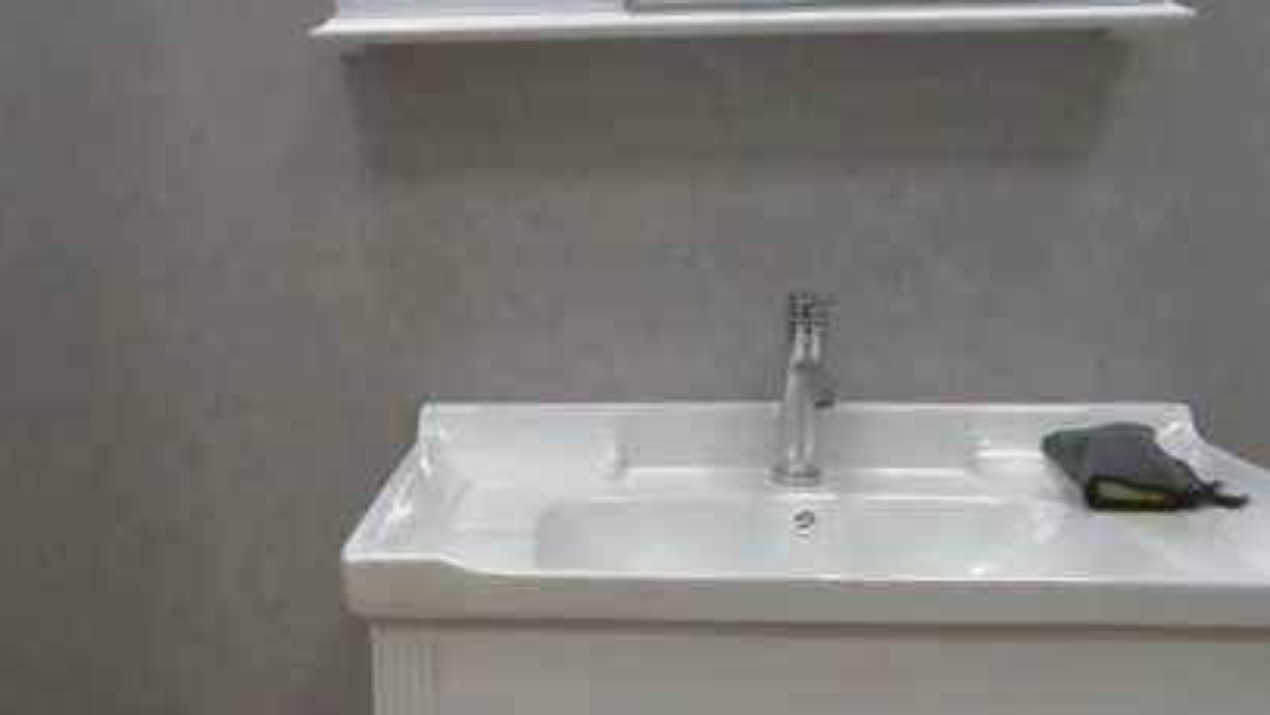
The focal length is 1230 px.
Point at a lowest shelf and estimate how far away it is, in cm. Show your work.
Location: (553, 20)
Edges: (325, 23), (1183, 5)
Apparent size = √((1183 − 325)² + (23 − 5)²) = 858 px
Actual size ≈ 76.5 cm
Depth = focal length × actual size / apparent size = 1230 × 76.5 / 858 = 109.7 cm
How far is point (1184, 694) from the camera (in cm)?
88.5
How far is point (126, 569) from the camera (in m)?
1.417
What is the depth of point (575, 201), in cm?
126.9
